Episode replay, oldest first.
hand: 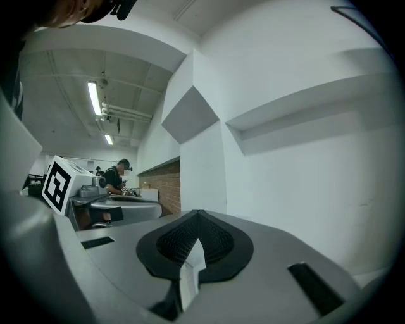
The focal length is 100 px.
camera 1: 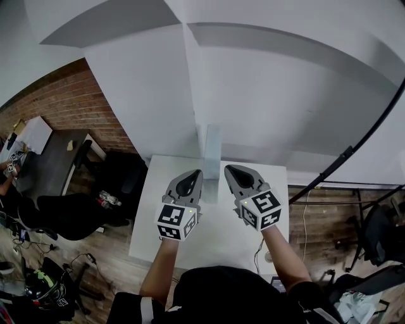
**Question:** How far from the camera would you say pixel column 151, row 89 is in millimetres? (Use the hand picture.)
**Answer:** 1574 millimeters

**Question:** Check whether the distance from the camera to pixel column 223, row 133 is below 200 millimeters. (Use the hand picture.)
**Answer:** No

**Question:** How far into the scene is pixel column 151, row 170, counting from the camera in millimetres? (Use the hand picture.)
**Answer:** 2115 millimeters

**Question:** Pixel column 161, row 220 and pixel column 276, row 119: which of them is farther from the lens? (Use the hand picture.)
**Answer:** Pixel column 276, row 119

